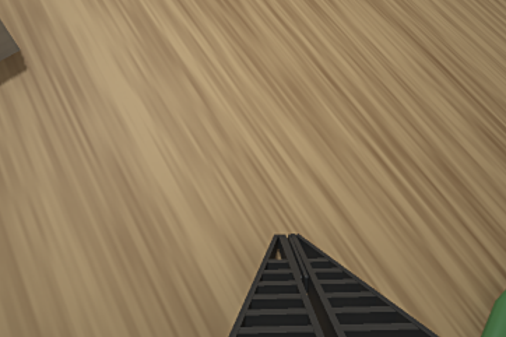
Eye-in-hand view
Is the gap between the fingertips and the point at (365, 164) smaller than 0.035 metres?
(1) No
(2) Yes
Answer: 1
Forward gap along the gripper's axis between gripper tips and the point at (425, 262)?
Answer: 0.006 metres
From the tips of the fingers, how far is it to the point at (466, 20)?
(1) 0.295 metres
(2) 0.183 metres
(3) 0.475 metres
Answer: 2
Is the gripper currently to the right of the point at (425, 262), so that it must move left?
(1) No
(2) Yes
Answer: 1
